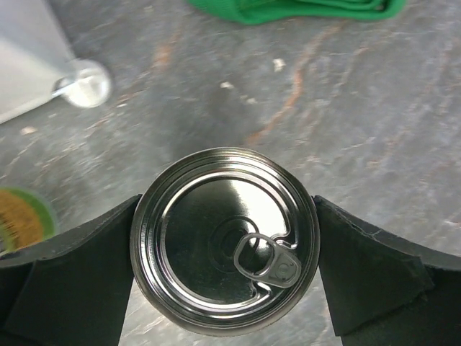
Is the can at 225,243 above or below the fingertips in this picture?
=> below
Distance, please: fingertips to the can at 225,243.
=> ~0.036 meters
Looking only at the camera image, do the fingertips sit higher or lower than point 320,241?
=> higher
